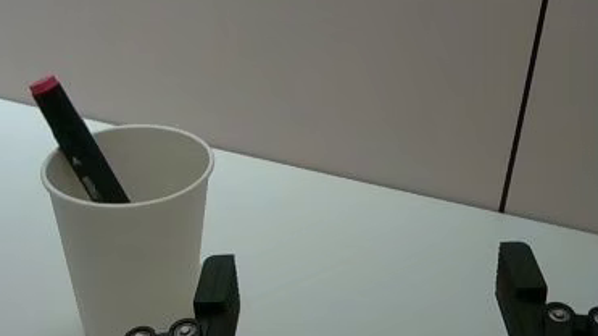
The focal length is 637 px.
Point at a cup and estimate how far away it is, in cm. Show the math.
Pixel: (133, 244)
Edges: (67, 259), (203, 222)
Apparent span = √((203 − 67)² + (259 − 222)²) = 141 px
Actual span ≈ 7.0 cm
Depth = focal length × actual span ÷ apparent span = 637 × 7.0 ÷ 141 = 31.6 cm
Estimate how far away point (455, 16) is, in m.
0.479
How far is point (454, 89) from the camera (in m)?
0.500
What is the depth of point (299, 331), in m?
0.387
